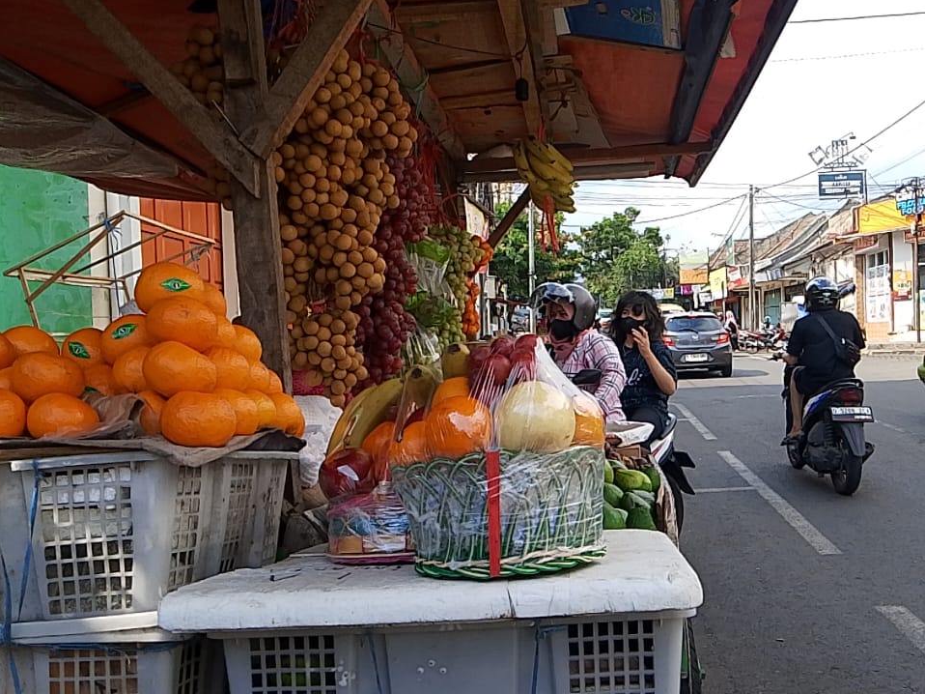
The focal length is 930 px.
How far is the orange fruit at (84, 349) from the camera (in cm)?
263.1
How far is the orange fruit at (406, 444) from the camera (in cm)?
228.7
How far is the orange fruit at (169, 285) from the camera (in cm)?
263.3
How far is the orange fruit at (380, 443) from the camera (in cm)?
285.0
